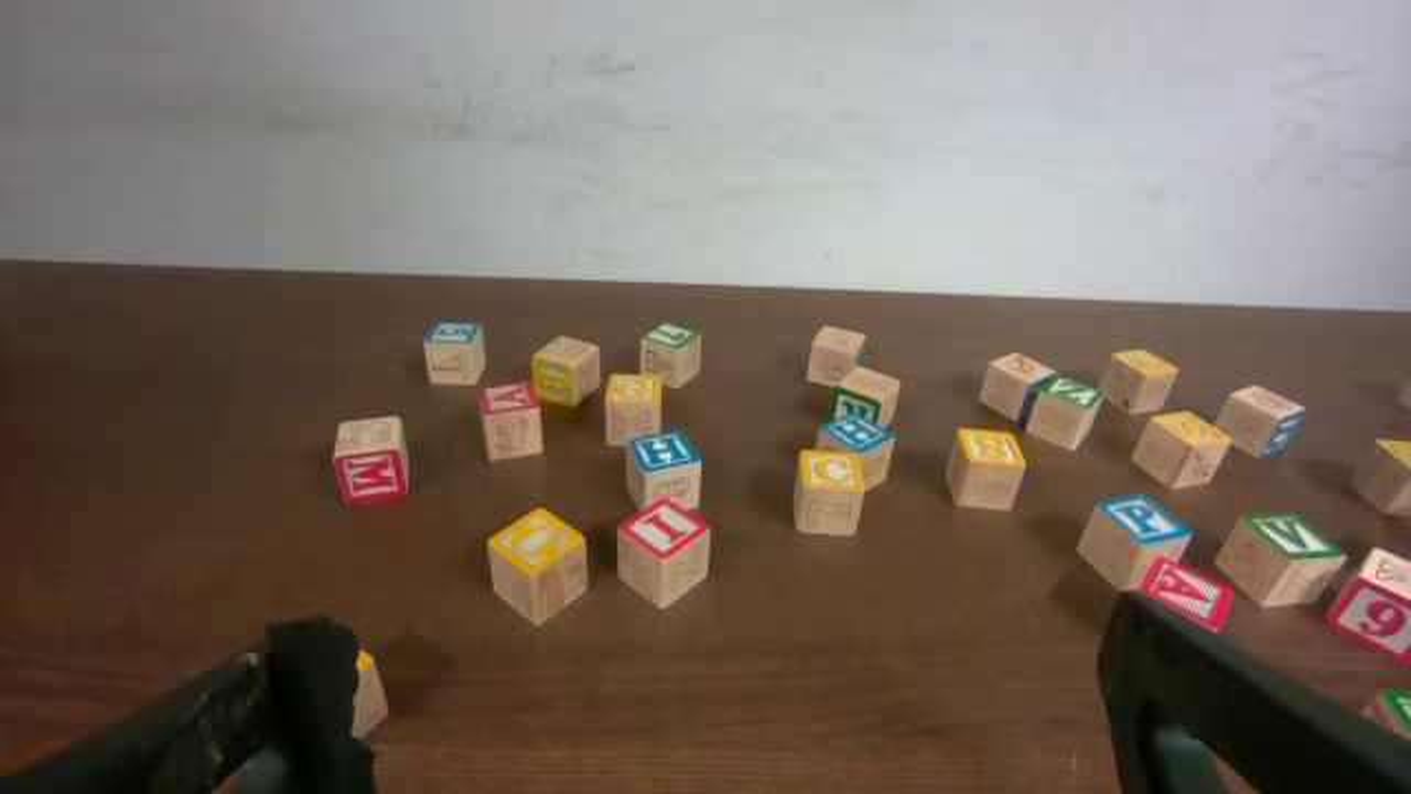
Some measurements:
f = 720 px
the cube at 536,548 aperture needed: 4.3 cm
